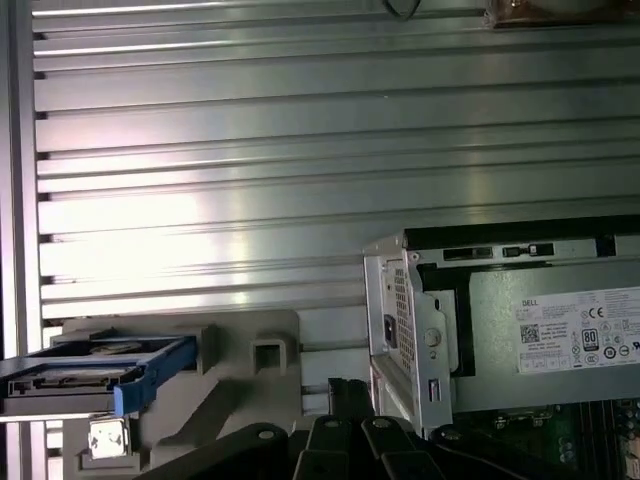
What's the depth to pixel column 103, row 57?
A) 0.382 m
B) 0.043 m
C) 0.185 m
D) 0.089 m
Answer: A
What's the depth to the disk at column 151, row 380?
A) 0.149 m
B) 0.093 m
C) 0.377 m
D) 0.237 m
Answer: D
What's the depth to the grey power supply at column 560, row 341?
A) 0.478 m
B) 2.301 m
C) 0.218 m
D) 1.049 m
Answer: C
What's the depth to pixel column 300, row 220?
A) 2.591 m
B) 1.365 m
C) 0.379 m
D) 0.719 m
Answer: C
